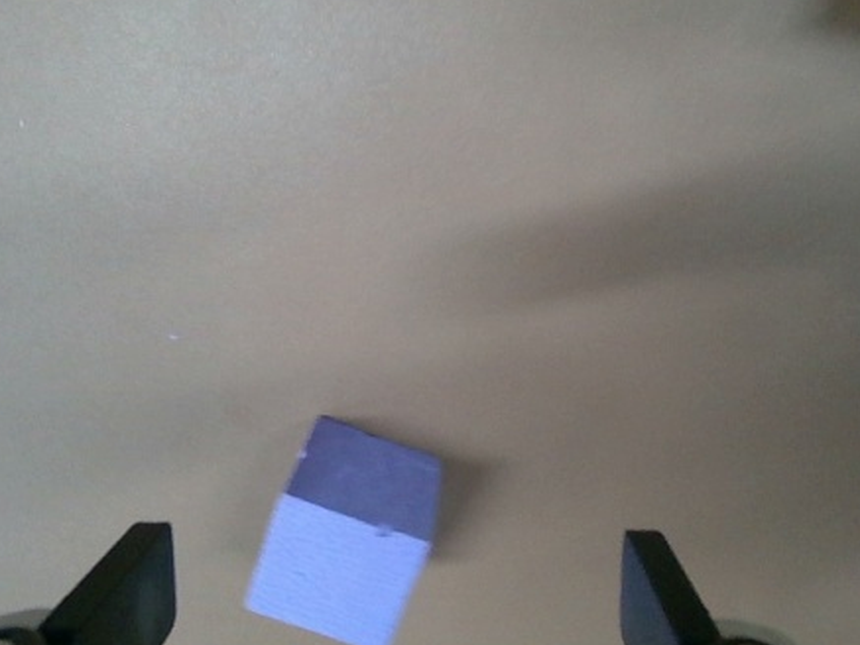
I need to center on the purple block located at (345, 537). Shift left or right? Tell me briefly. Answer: Left.
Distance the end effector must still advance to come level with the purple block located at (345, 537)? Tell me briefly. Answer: About 11.6 centimeters.
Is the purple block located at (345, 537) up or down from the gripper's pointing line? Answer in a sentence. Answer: It's down in the gripper's frame.
